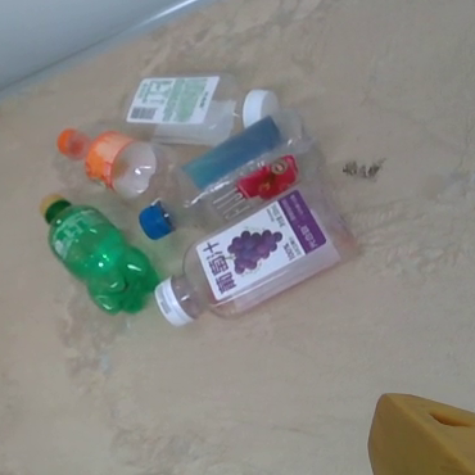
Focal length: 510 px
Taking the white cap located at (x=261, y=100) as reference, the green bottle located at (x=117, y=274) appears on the left side in the photo.
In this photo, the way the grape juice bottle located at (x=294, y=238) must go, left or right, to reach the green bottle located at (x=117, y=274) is left.
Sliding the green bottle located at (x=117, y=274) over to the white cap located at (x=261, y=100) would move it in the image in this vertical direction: up.
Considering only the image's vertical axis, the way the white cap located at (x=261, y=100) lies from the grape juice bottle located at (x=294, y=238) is up.
